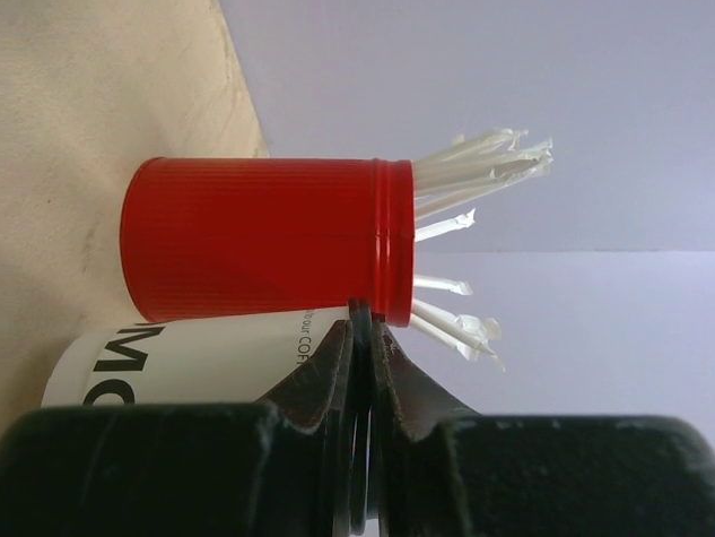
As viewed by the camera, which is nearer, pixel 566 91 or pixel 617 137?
pixel 566 91

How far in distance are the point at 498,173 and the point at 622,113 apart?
0.365 metres

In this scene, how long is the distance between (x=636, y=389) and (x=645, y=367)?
39 millimetres

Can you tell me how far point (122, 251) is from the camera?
0.234 meters

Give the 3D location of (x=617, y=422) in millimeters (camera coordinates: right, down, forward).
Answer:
(19, 11, 32)

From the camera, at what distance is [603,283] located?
28.94 inches

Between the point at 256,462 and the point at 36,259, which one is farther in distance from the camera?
the point at 36,259

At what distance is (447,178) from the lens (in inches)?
9.34

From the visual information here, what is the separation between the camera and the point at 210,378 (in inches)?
5.66

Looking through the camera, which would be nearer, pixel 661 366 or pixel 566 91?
pixel 566 91

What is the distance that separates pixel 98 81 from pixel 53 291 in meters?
0.103

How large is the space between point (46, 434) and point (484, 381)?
699 mm

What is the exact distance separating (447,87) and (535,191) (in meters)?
0.236

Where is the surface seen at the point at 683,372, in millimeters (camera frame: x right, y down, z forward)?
(504, 160, 665)

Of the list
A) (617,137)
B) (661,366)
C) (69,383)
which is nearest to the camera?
(69,383)

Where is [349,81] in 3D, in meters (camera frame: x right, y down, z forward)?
(-0.008, -0.191, 0.457)

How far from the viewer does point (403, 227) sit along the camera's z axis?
22.8 cm

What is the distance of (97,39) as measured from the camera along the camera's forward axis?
214 mm

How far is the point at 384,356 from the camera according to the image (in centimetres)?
10.6

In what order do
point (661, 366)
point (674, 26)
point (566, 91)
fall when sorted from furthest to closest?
point (661, 366) > point (566, 91) > point (674, 26)

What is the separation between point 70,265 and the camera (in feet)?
0.642

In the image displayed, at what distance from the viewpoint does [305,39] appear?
412 millimetres

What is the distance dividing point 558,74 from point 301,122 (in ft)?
0.908
